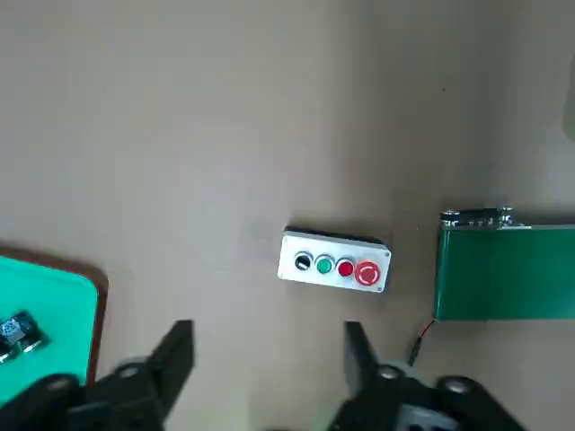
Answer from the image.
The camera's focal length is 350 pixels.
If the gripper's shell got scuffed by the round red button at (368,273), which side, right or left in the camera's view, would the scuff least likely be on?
left
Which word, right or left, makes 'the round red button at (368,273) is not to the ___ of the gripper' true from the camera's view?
left
